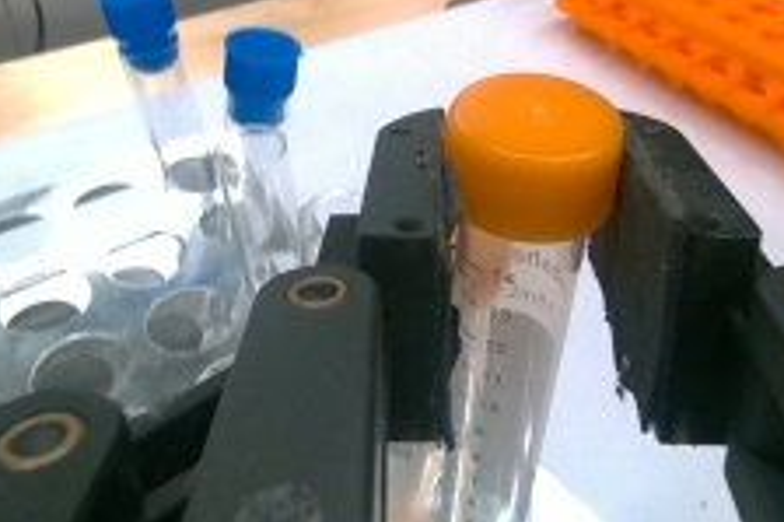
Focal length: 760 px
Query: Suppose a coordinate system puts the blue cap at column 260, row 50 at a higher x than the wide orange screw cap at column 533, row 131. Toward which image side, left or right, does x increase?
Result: left
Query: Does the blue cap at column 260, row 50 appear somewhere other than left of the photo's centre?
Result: no
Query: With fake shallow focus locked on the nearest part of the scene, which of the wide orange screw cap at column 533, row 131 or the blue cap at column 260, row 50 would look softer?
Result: the blue cap
